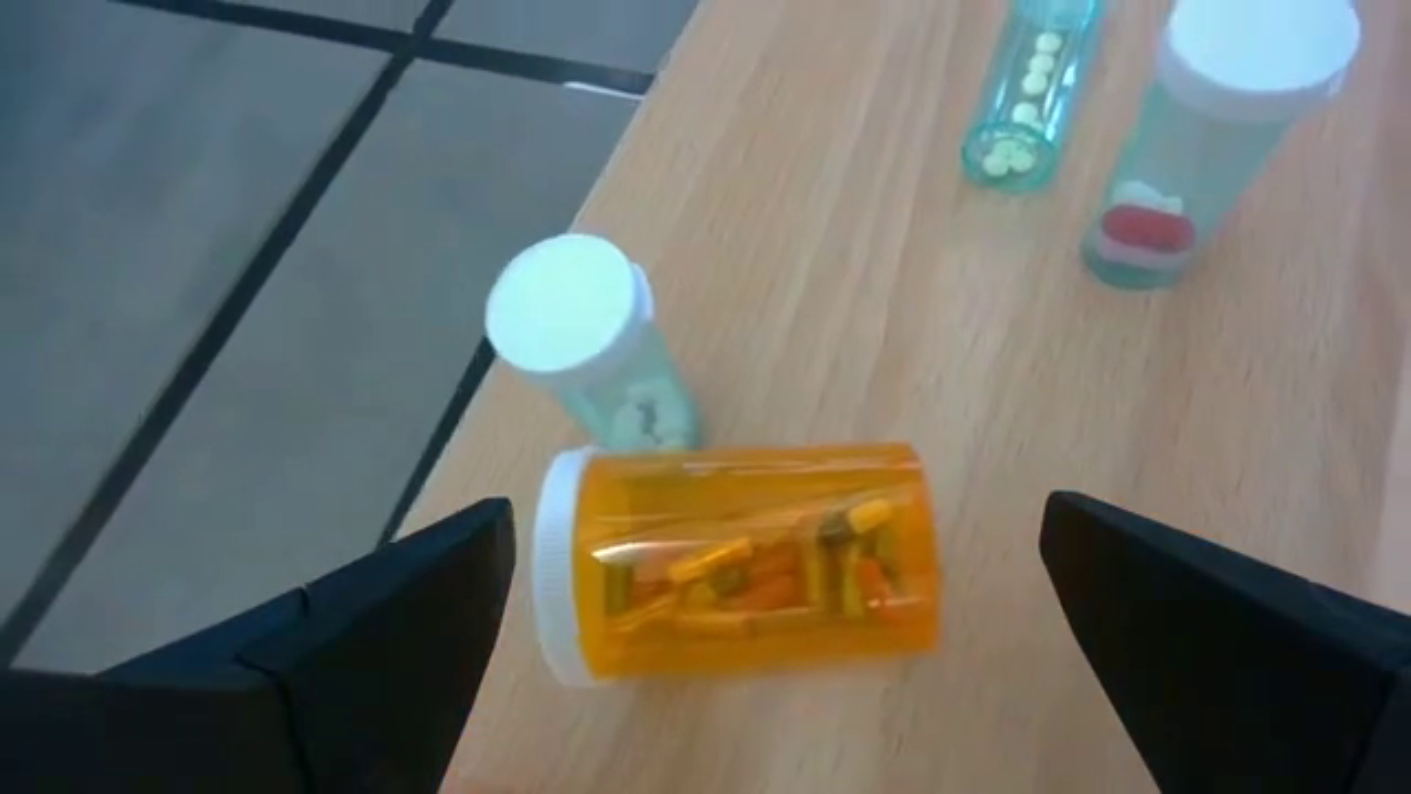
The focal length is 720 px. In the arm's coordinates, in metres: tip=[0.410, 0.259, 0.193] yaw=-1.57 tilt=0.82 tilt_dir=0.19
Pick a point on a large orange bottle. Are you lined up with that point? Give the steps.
Large orange bottle: pixel (746, 559)
Spot straight below the gripper: (790, 553)
Gap right in the image: about -0.008 m
Gap up in the image: about 0.000 m
Image right, in the arm's axes = (cos(yaw), sin(yaw)) = (cos(-1.57), sin(-1.57)) = (0.001, -1.000)
Image up, in the arm's axes = (-sin(yaw), cos(yaw)) = (1.000, 0.001)
Move = gap right * image right + gap up * image up = -0.008 * (0.001, -1.000) + 0.000 * (1.000, 0.001) = (0.000, 0.008) m
Target = tip + move = (0.410, 0.259) + (0.000, 0.008) = (0.410, 0.267) m
Distance to move = sqrt(0.000^2 + 0.008^2) = 0.008 m
Lined up (within 0.02 m)? 0.008 < 0.02, so yes
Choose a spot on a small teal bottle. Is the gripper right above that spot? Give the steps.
Small teal bottle: pixel (587, 336)
Spot straight below the gripper: (790, 553)
Gap right in the image: about -0.028 m
Gap up in the image: about 0.029 m
Image right, in the arm's axes = (cos(yaw), sin(yaw)) = (cos(-1.57), sin(-1.57)) = (0.001, -1.000)
Image up, in the arm's axes = (-sin(yaw), cos(yaw)) = (1.000, 0.001)
Move = gap right * image right + gap up * image up = -0.028 * (0.001, -1.000) + 0.029 * (1.000, 0.001) = (0.029, 0.028) m
Target = tip + move = (0.410, 0.259) + (0.029, 0.028) = (0.439, 0.287) m
Distance to move = sqrt(0.029^2 + 0.028^2) = 0.040 m
Lined up (within 0.02 m)? 0.040 >= 0.02, so no
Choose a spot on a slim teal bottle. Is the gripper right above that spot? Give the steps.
Slim teal bottle: pixel (1028, 93)
Spot straight below the gripper: (790, 553)
Gap right in the image: about 0.063 m
Gap up in the image: about 0.119 m
Image right, in the arm's axes = (cos(yaw), sin(yaw)) = (cos(-1.57), sin(-1.57)) = (0.001, -1.000)
Image up, in the arm's axes = (-sin(yaw), cos(yaw)) = (1.000, 0.001)
Move = gap right * image right + gap up * image up = 0.063 * (0.001, -1.000) + 0.119 * (1.000, 0.001) = (0.119, -0.063) m
Target = tip + move = (0.410, 0.259) + (0.119, -0.063) = (0.529, 0.196) m
Distance to move = sqrt(0.119^2 + (-0.063)^2) = 0.135 m
Lined up (within 0.02 m)? 0.135 >= 0.02, so no
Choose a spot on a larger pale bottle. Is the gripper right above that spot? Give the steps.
Larger pale bottle: pixel (1202, 133)
Spot straight below the gripper: (790, 553)
Gap right in the image: about 0.076 m
Gap up in the image: about 0.066 m
Image right, in the arm's axes = (cos(yaw), sin(yaw)) = (cos(-1.57), sin(-1.57)) = (0.001, -1.000)
Image up, in the arm's axes = (-sin(yaw), cos(yaw)) = (1.000, 0.001)
Move = gap right * image right + gap up * image up = 0.076 * (0.001, -1.000) + 0.066 * (1.000, 0.001) = (0.066, -0.076) m
Target = tip + move = (0.410, 0.259) + (0.066, -0.076) = (0.476, 0.183) m
Distance to move = sqrt(0.066^2 + (-0.076)^2) = 0.101 m
Lined up (within 0.02 m)? 0.101 >= 0.02, so no
